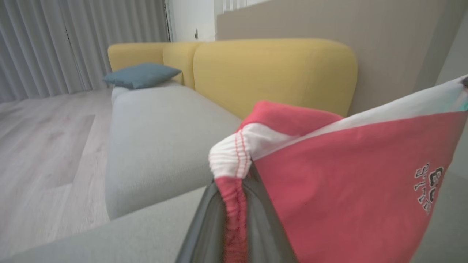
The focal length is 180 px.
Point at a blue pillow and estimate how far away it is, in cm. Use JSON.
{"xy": [142, 76], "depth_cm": 138.7}
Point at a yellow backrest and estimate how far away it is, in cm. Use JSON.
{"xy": [298, 72], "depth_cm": 57.7}
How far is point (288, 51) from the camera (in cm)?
61.7
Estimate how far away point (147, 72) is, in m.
1.445
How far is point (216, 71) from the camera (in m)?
1.078
